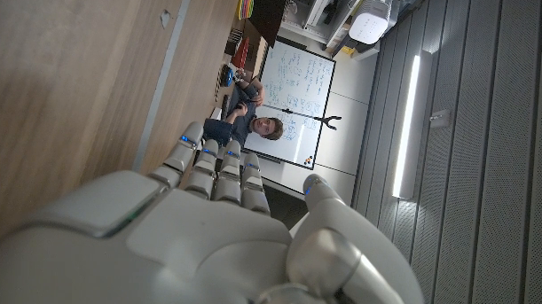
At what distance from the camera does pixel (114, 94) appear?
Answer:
162 mm, roughly.
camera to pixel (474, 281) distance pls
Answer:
Maybe 1137 mm.
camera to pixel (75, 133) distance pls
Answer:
Maybe 133 mm.
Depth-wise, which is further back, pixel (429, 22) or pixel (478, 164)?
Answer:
That would be pixel (429, 22).
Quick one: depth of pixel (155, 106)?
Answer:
The camera is 234 mm from pixel (155, 106).
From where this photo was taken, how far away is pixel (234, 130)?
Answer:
Looks like 1706 mm.
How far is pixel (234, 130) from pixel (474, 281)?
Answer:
~1801 mm
